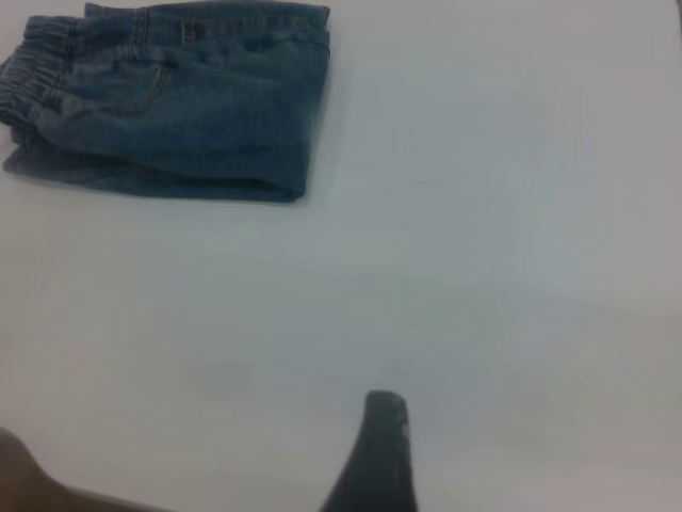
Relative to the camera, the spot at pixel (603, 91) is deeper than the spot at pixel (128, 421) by 5.8 inches.
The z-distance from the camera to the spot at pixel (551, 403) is 16.8 inches.
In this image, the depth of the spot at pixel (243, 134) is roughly 20.3 inches.
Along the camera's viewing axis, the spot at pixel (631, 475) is 15.9 inches out.
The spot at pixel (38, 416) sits 17.0 inches from the camera.
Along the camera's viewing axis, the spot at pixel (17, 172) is 21.4 inches out.
